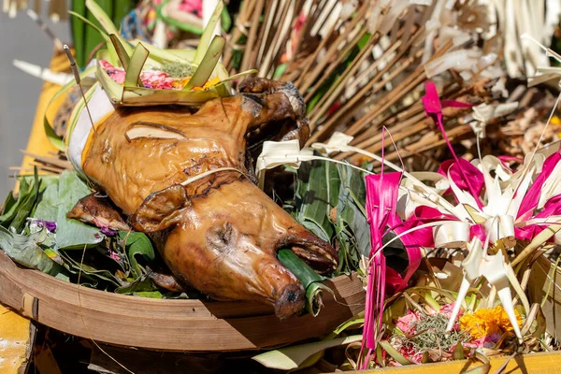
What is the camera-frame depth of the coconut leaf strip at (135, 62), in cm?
143.5
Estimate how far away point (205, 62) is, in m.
1.469
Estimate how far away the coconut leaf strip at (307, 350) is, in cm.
138.9
